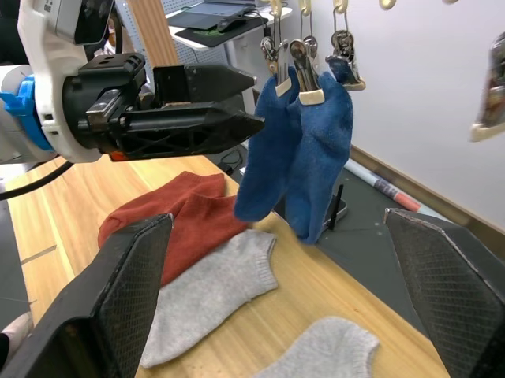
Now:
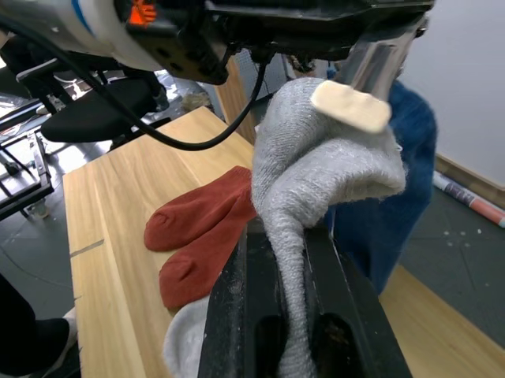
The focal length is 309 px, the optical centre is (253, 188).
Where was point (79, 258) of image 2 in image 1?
[31, 265]
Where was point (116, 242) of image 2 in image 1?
[69, 246]
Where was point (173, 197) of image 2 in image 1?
[125, 201]
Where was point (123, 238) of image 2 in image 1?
[76, 242]
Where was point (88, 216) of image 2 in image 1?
[38, 223]
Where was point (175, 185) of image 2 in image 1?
[126, 190]
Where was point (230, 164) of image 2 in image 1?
[179, 169]
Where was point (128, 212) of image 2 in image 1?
[79, 217]
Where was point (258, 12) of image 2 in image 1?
moved
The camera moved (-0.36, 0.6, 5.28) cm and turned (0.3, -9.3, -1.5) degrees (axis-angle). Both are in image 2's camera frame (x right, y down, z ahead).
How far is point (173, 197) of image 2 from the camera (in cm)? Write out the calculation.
Match in image 1: (125, 201)
Lens distortion: small
With the camera's turn undone = (125, 201) rotated by (-0.3, 9.3, 1.5) degrees = (180, 199)
Disparity in x = 180 - 173 = 7 px, too small to triangulate
Depth by eye: about 45.0 cm
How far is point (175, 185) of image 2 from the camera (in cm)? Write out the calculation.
Match in image 1: (126, 190)
Lens distortion: small
With the camera's turn undone = (126, 190) rotated by (-0.3, 9.3, 1.5) degrees = (181, 189)
Disparity in x = 181 - 175 = 6 px, too small to triangulate
Depth by eye: about 46.8 cm
